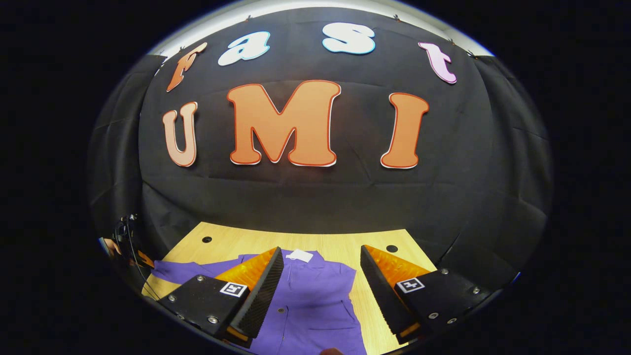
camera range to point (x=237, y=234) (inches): 25.2
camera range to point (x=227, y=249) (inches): 20.8
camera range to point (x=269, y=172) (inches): 20.2
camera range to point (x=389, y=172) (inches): 20.2
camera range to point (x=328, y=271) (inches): 18.0
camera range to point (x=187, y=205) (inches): 23.6
